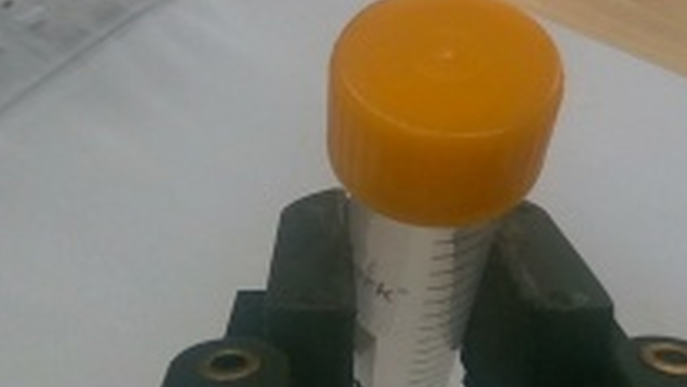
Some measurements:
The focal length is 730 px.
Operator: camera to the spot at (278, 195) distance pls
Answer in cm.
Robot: 30.0 centimetres.
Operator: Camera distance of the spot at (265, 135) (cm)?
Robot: 32.3 centimetres.
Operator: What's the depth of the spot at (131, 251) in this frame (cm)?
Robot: 28.3 centimetres.
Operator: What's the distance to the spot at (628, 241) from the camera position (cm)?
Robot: 28.1 centimetres.
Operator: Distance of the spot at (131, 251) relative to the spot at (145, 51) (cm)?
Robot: 12.2 centimetres.
